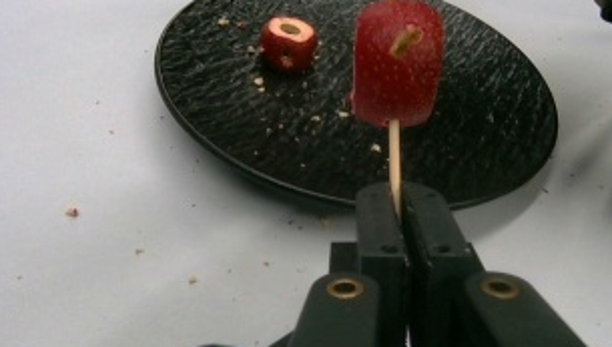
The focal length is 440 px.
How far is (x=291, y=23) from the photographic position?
0.782 ft

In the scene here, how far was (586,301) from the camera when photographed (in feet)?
0.54

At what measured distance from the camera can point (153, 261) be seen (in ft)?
0.54

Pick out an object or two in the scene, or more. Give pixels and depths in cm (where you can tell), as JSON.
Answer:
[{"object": "black round plate", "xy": [486, 145], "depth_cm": 20.6}, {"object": "thin wooden skewer", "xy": [394, 155]}]

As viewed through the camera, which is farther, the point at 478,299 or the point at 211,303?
the point at 211,303

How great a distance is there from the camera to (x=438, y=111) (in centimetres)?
22.9

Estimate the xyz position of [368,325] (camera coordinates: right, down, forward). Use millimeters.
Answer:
(9, 22, 61)

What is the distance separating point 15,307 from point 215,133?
9.0cm

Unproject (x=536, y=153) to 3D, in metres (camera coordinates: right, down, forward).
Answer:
(0.108, -0.010, 0.195)

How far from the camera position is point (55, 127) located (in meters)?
0.21

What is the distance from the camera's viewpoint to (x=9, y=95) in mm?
221

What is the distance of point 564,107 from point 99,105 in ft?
0.87

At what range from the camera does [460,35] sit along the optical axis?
10.87 inches

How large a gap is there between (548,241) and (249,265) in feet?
0.43

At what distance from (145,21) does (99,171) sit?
127 millimetres

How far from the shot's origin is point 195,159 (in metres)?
0.20

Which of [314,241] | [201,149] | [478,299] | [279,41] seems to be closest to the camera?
[478,299]

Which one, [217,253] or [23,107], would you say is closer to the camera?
[217,253]
